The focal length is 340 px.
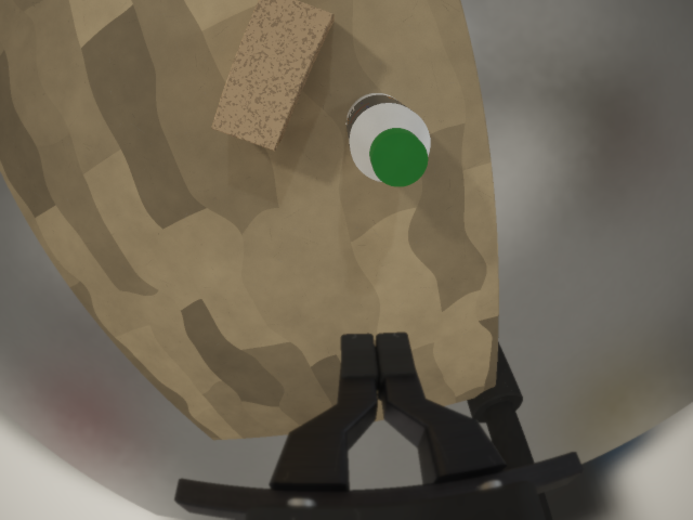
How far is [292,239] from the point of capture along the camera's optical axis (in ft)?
1.038

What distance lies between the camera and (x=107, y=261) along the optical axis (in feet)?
1.055

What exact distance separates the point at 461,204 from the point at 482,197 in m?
0.021

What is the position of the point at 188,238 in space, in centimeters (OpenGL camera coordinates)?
(-15.5, 2.1, -31.1)

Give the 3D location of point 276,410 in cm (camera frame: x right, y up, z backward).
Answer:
(-10.6, -22.9, -47.9)

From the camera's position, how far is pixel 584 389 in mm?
1874

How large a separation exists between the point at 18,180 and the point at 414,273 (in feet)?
1.526

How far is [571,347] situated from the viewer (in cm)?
157.5

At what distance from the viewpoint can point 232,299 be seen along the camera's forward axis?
1.163 ft

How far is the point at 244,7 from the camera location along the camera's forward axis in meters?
0.200

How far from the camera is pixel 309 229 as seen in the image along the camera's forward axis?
1.019 feet

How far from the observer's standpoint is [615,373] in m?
1.818

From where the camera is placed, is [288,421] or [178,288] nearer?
[178,288]

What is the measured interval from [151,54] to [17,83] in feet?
0.580

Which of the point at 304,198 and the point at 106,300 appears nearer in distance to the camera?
the point at 304,198

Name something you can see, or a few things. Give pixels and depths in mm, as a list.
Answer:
- box (271, 70): 196 mm
- bottle (388, 140): 165 mm

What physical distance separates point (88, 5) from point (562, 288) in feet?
5.576

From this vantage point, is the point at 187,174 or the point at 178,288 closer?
the point at 187,174
